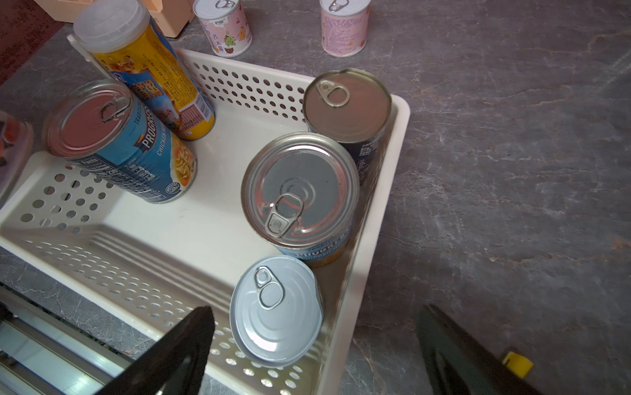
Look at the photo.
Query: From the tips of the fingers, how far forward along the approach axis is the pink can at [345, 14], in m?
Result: 0.322 m
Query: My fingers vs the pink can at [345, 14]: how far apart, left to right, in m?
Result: 0.044 m to the right
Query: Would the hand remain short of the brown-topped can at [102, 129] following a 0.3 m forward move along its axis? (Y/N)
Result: N
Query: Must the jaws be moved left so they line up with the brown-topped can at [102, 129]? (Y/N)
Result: Y
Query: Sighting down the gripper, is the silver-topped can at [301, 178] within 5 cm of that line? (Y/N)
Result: Y
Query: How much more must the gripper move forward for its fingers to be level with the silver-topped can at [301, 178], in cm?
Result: 9.0 cm
